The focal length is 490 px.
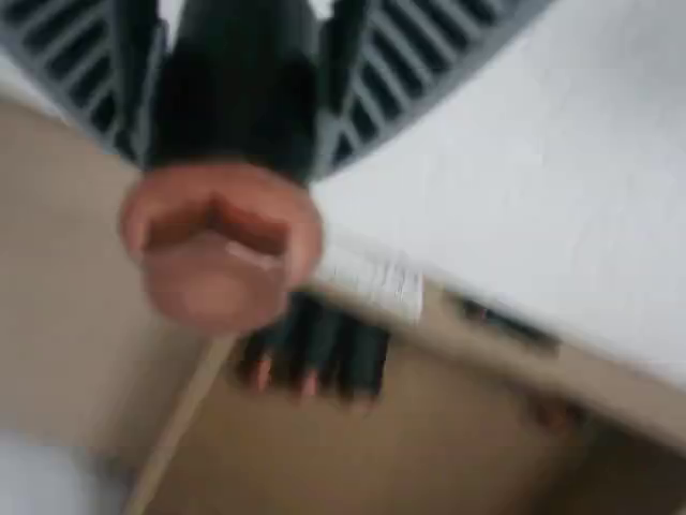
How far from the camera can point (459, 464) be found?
28.9 cm

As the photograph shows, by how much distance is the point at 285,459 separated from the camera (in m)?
0.29

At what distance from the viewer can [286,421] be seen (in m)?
0.30

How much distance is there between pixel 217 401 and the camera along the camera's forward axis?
11.73 inches

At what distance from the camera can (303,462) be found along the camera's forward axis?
0.962 ft

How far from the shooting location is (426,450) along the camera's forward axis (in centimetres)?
29.3

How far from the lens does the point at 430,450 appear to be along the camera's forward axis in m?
0.29
